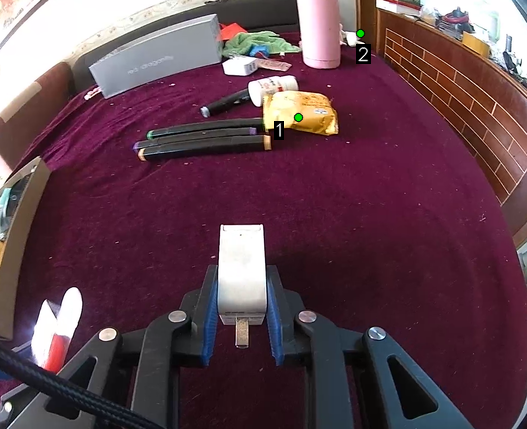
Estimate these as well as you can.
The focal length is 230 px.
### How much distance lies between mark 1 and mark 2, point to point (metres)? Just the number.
1.551

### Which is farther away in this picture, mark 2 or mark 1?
mark 2

